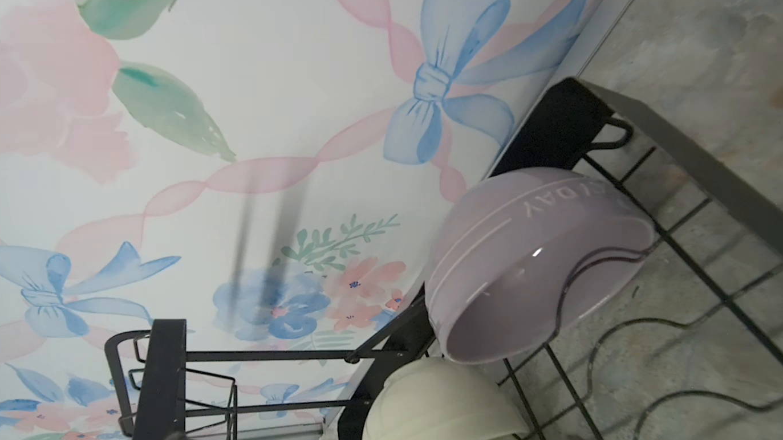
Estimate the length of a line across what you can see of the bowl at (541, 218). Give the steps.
Real size: about 10.0 cm
Edge pixels: (435, 331), (601, 180)
Size in pixels = sqrt((601 - 435)^2 + (331 - 180)^2) = 224 px
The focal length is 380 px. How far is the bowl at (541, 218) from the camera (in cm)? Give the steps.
Distance from the camera = focal length * real size / size in pixels = 380 * 10.0 / 224 = 17.0 cm
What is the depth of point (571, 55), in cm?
28.5
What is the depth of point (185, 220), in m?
0.34
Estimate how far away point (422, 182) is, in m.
0.36
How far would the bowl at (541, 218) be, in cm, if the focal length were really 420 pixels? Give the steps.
Distance from the camera = focal length * real size / size in pixels = 420 * 10.0 / 224 = 18.8 cm
